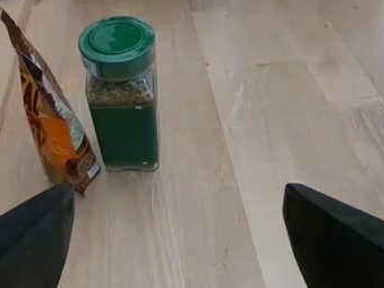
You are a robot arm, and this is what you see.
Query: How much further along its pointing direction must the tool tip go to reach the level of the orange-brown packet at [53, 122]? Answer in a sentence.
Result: Counting only the direction the gripper points, the orange-brown packet at [53, 122] is ahead of the jaw tips by 10.6 cm.
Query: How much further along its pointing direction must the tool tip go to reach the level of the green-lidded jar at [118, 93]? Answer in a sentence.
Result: Counting only the direction the gripper points, the green-lidded jar at [118, 93] is ahead of the jaw tips by 11.7 cm.
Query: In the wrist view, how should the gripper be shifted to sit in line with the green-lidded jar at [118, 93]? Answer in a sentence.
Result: The horizontal and vertical correction to target the green-lidded jar at [118, 93] is 2.7 cm left and 0.1 cm up.
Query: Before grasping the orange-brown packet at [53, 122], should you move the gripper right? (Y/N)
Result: N.
